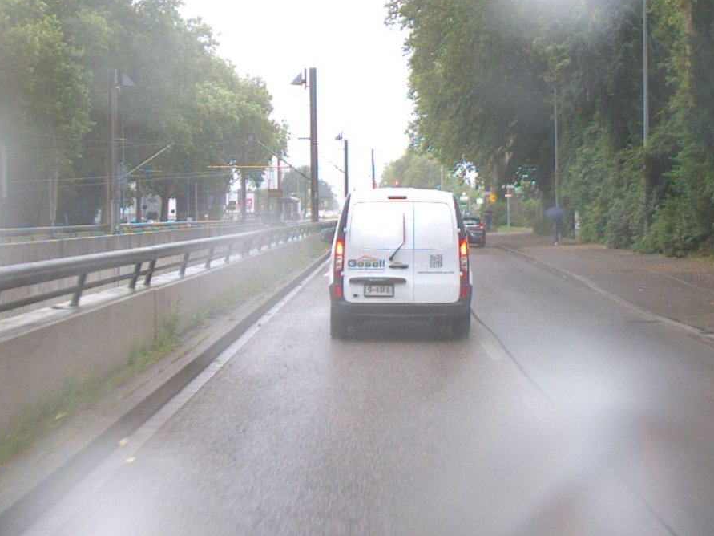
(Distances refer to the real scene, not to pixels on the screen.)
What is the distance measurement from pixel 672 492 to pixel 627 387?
444 centimetres

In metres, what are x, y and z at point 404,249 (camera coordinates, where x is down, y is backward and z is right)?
(-0.21, -14.97, 0.55)

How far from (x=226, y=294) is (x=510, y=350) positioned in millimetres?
5678

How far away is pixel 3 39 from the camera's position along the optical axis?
6908cm

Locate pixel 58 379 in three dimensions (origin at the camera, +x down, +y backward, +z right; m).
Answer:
(0.73, -9.08, -2.06)

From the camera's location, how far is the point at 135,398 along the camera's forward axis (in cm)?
980

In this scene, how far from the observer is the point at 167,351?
41.3 feet

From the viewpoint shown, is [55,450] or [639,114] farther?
[639,114]

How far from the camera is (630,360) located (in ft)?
45.3

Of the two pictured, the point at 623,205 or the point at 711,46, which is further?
the point at 623,205

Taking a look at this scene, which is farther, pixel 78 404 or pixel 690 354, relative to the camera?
pixel 690 354

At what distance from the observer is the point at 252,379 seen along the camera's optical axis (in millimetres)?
12094

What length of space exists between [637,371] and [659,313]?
744 cm

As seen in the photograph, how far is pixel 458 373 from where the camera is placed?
1265cm

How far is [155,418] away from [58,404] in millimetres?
1089

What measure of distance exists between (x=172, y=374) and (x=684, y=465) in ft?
16.2

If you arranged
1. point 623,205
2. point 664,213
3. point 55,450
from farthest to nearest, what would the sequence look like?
1. point 623,205
2. point 664,213
3. point 55,450

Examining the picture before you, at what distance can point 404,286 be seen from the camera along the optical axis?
15.0m

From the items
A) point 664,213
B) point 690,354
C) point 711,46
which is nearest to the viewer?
point 690,354

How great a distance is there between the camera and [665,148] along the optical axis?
42327 mm

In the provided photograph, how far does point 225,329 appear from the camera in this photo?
15456mm

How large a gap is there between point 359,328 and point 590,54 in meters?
35.7

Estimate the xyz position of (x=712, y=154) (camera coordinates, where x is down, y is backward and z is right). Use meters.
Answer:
(-2.89, -34.12, 9.51)
